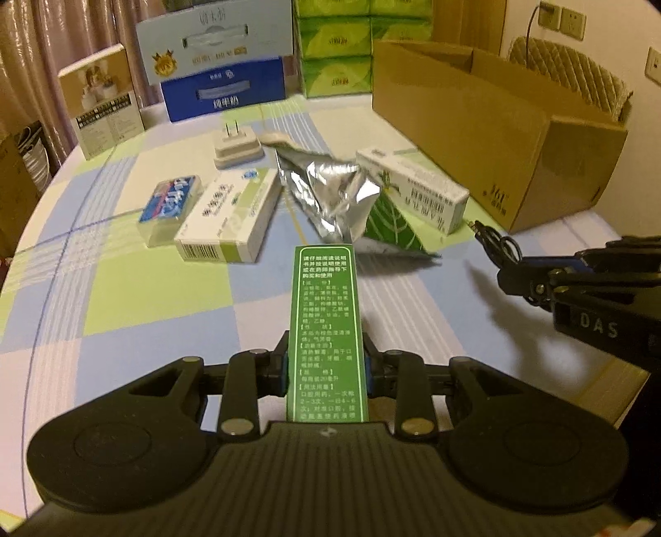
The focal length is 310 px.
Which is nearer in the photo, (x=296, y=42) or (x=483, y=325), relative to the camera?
(x=483, y=325)

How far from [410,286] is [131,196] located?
0.350 metres

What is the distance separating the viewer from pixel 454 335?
0.202m

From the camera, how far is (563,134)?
0.189 meters

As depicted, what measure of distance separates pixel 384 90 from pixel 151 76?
0.401 metres

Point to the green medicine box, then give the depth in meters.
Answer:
(325, 329), 0.124 meters

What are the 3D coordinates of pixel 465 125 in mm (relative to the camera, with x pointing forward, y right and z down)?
(277, 144, -145)

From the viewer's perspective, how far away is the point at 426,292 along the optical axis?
0.229m

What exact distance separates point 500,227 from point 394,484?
29.5 cm

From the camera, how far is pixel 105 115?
1.293ft

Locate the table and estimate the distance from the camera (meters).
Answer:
(145,289), 0.235 meters

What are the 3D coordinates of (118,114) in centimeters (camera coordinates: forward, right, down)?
(41.1, -37.8, -26.9)

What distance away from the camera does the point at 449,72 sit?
0.265 m

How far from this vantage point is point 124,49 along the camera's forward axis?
341 millimetres

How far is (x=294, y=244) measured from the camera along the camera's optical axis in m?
0.268

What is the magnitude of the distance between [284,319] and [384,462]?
0.171 metres

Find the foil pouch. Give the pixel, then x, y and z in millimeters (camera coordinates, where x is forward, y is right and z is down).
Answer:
[335,198], at (259, 6, -56)

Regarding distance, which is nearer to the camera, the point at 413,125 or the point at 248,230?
the point at 248,230

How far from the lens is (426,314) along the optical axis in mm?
215

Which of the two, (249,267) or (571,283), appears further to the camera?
(249,267)
